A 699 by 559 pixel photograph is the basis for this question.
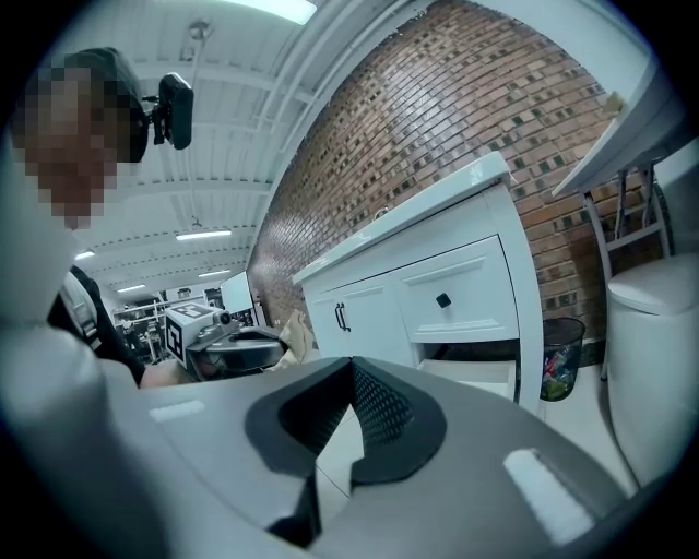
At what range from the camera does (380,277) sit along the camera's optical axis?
51.2cm

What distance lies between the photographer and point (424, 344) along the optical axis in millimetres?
474

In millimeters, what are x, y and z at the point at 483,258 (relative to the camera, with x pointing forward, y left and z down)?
(292, -277, -40)

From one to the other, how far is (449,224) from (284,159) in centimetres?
255.8

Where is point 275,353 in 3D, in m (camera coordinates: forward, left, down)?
(0.174, 0.089, 0.089)

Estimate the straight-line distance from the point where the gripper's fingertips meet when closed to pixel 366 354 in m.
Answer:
0.585

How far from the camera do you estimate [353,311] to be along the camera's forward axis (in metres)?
0.643

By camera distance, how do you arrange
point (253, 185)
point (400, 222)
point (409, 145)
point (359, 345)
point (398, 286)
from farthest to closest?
point (253, 185) > point (409, 145) > point (359, 345) > point (398, 286) > point (400, 222)

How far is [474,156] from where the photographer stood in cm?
56.0

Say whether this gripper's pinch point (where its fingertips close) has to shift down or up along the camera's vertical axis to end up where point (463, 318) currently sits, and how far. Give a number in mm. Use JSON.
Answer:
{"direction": "down", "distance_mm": 45}

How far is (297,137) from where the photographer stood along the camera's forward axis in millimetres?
1669

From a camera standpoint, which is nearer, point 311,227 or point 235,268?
point 311,227

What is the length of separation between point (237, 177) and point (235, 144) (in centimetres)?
69.9

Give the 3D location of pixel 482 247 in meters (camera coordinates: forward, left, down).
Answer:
(0.289, -0.274, -0.063)

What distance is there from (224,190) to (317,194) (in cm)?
202.8

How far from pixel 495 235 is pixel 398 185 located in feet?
2.589

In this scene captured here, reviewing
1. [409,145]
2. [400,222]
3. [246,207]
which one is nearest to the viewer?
[400,222]

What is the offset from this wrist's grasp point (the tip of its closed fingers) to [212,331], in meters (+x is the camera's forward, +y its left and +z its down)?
(0.076, 0.186, 0.022)

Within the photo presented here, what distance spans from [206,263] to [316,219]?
176.56 inches

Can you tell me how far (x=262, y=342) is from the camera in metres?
0.178

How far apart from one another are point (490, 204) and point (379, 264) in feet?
1.103

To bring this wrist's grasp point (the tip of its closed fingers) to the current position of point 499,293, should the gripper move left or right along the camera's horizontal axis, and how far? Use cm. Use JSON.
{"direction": "right", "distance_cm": 31.7}

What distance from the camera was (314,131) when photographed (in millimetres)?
1441

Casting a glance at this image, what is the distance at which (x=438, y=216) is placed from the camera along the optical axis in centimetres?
35.2

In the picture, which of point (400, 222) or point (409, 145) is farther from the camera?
point (409, 145)

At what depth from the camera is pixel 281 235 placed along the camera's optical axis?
98.58 inches

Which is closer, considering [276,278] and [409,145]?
[409,145]
